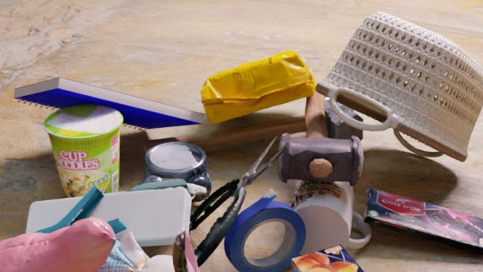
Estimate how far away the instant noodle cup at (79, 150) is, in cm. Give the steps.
Edge pixels: (81, 105), (81, 196)
Actual size parallel to the image plane ≈ 11.7 cm
Apparent size = 196 - 105 = 91 px
Focal length ≈ 810 px
Distance = focal length * actual size / apparent size = 810 * 11.7 / 91 = 104.1 cm
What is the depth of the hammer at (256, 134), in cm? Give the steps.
Edge pixels: (148, 142), (353, 127)
Actual size parallel to the image plane ≈ 30.1 cm
Apparent size = sqrt((353 - 148)^2 + (142 - 127)^2) = 206 px
Distance = focal length * actual size / apparent size = 810 * 30.1 / 206 = 118.4 cm
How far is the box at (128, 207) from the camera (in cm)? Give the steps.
Edge pixels: (25, 227), (191, 215)
Actual size parallel to the image plane ≈ 19.6 cm
Apparent size = sqrt((191 - 25)^2 + (227 - 215)^2) = 166 px
Distance = focal length * actual size / apparent size = 810 * 19.6 / 166 = 95.6 cm
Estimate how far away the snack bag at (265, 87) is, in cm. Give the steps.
Edge pixels: (201, 102), (310, 70)
Actual size parallel to the image plane ≈ 16.6 cm
Apparent size = sqrt((310 - 201)^2 + (102 - 70)^2) = 114 px
Distance = focal length * actual size / apparent size = 810 * 16.6 / 114 = 117.9 cm
